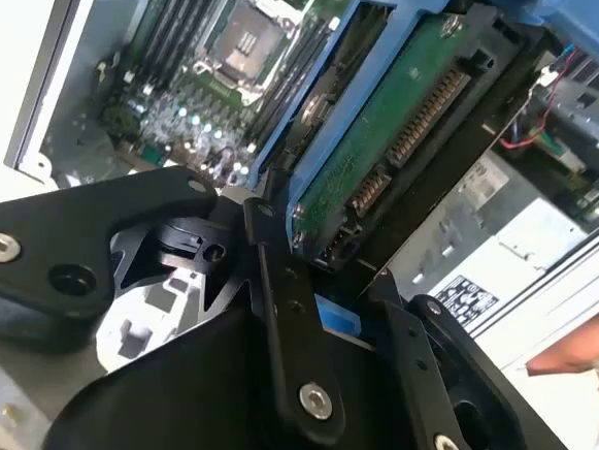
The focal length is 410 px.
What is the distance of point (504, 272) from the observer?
13.72 inches

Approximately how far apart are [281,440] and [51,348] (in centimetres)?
3.9

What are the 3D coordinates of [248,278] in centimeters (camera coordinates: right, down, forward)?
(-1.2, 1.2, 9.4)

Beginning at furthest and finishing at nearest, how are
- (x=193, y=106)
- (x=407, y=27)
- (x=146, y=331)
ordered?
(x=146, y=331) → (x=193, y=106) → (x=407, y=27)

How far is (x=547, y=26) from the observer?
3.21 inches

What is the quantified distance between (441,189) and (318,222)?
0.035 m

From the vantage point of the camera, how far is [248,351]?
79mm

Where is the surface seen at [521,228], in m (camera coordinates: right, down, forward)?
(0.177, 0.003, 0.327)

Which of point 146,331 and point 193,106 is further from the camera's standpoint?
point 146,331

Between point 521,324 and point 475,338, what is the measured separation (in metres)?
0.042

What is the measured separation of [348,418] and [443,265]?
0.311m

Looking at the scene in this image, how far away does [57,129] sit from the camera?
0.324 m

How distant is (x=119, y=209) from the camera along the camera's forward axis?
8.5cm

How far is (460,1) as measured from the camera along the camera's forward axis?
0.095 m

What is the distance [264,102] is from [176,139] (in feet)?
0.347

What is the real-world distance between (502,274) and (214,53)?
0.335 m

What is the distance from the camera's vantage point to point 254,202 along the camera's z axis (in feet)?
0.392

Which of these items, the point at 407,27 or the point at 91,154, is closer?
the point at 407,27

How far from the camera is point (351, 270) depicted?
4.48 inches

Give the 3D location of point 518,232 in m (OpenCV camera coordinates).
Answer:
(0.175, 0.006, 0.329)

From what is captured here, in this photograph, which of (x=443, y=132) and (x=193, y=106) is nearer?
(x=443, y=132)

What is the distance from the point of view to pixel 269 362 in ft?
0.231

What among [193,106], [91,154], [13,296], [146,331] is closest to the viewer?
[13,296]
